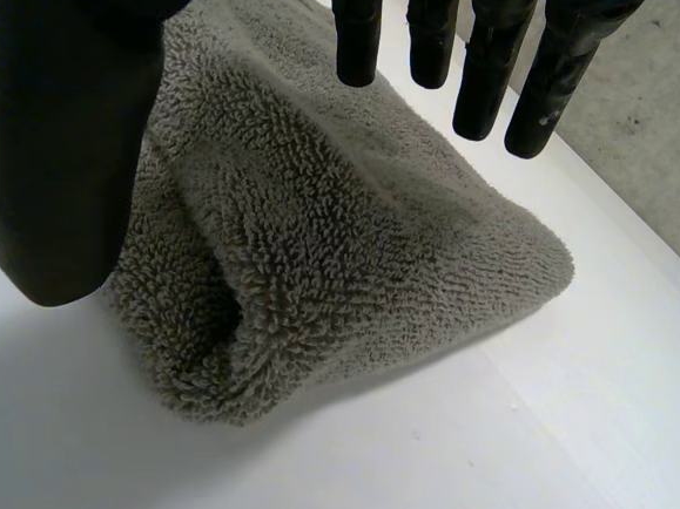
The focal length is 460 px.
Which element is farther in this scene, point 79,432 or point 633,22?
point 633,22

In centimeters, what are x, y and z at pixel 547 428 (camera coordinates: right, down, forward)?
(9.2, 7.7, 20.3)

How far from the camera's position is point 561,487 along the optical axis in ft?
0.61

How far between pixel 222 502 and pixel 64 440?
0.04 metres

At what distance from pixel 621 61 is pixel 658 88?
0.06 m

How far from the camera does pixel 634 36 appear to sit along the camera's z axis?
1.892ft

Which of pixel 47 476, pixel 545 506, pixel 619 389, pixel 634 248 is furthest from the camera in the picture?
pixel 634 248

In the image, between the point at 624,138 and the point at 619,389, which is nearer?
the point at 619,389

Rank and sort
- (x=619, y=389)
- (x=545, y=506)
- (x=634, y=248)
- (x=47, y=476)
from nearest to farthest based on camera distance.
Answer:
(x=47, y=476) < (x=545, y=506) < (x=619, y=389) < (x=634, y=248)

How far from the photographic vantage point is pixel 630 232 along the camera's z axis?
53.4 centimetres

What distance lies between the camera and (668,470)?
0.23 metres

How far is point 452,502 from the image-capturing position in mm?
158

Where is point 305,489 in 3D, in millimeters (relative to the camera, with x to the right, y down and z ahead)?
(-10, 70, 138)

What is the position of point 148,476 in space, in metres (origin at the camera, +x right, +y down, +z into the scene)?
(-0.052, 0.060, 0.124)

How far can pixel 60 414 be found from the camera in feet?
0.41

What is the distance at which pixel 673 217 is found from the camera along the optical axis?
1.961 feet

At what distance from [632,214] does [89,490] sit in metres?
0.67

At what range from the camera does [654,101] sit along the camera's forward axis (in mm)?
580

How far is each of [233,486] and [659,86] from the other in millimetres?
679

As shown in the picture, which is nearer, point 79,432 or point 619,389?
point 79,432

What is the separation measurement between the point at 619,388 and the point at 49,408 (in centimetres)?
26.7

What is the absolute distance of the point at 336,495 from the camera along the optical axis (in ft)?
0.46

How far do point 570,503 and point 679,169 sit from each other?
565 millimetres
